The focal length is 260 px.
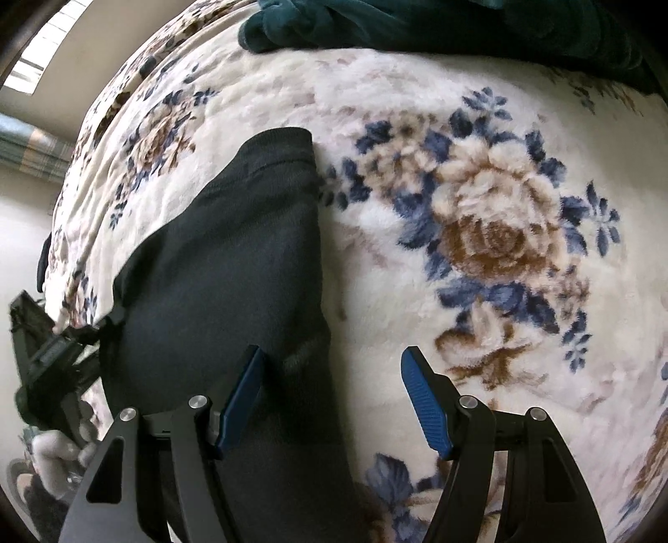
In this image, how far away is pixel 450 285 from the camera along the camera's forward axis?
0.151m

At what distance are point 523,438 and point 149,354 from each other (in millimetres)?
224

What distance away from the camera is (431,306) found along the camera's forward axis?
15.3 centimetres

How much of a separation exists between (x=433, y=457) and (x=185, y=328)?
19.3 cm

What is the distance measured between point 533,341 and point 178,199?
1.089 feet

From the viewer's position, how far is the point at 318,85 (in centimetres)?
18.4

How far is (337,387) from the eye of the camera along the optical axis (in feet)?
0.545

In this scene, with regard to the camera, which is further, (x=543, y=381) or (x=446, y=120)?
(x=446, y=120)

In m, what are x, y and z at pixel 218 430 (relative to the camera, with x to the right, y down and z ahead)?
(-0.035, 0.044, 0.062)

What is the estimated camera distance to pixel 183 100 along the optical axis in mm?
239

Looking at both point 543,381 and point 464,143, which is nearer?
point 543,381

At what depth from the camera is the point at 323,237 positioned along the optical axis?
177 mm

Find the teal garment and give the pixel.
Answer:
(418, 24)

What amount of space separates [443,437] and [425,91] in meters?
0.228

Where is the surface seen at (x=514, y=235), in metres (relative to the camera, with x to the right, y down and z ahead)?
(0.122, -0.032, 0.138)

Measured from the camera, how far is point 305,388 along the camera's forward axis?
127 mm

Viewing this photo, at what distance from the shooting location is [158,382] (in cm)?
14.5
